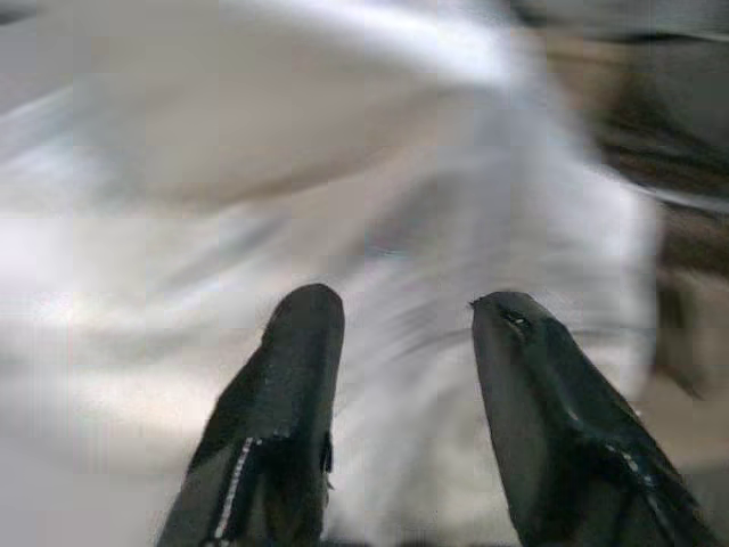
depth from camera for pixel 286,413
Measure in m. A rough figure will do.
0.06m
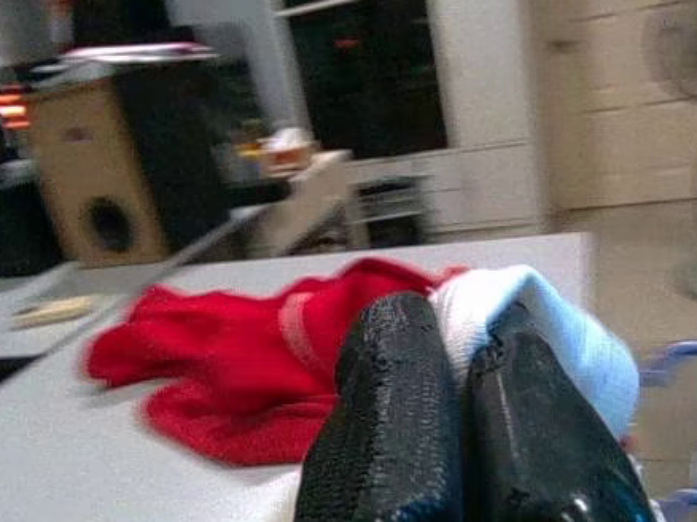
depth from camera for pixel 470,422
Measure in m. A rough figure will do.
0.07m
